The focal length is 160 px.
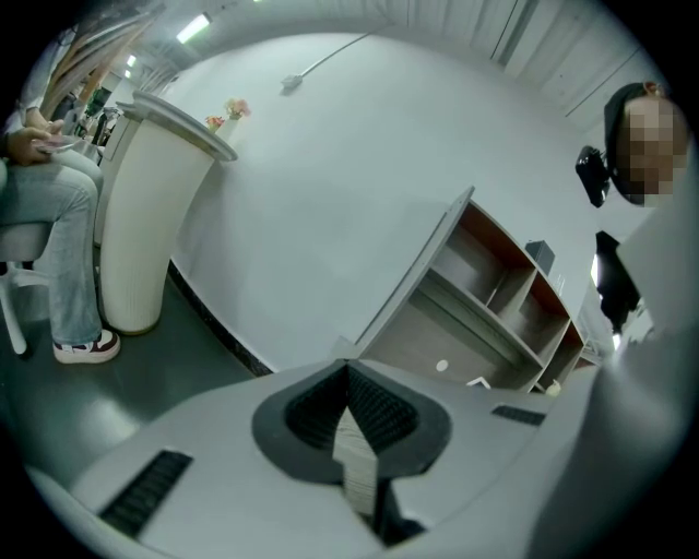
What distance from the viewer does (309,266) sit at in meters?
0.584

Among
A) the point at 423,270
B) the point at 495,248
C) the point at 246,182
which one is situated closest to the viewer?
the point at 423,270

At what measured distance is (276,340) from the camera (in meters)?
0.618

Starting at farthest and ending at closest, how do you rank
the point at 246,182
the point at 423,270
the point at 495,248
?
1. the point at 246,182
2. the point at 495,248
3. the point at 423,270

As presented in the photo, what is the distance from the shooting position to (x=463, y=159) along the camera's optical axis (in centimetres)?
48.5

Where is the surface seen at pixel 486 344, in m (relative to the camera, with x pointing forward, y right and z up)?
(0.492, 0.519, -0.247)

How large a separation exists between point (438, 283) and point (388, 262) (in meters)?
0.176

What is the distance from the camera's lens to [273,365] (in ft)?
2.055

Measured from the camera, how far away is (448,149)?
492 mm

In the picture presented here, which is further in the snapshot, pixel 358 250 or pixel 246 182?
pixel 246 182

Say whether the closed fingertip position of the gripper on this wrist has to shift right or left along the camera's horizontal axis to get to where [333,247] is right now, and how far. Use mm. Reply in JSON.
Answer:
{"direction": "left", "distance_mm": 62}

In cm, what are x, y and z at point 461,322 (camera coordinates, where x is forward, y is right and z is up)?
(49.7, 39.0, -15.1)

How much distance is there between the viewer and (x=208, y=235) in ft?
2.156

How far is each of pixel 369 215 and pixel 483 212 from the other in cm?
35.2

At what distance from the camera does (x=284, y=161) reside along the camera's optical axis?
58.5 centimetres

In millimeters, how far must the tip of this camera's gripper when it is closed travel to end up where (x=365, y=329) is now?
471

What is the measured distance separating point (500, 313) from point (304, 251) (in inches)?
27.46

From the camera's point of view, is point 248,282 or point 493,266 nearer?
point 493,266

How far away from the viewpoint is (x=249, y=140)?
610mm

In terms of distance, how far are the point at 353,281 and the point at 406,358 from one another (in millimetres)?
338

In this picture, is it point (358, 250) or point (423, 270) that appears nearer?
point (423, 270)

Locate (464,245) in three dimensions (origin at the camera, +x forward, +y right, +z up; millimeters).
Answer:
(495, 400, 119)

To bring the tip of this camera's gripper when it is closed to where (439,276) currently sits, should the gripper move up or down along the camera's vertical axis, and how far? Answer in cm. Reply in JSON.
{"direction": "up", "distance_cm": 6.0}

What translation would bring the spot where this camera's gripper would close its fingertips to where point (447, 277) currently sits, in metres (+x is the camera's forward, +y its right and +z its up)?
(0.272, 0.241, 0.057)

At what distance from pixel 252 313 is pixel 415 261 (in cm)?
66.9

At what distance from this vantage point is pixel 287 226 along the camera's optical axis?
591 mm

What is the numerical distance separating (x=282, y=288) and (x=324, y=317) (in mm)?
197
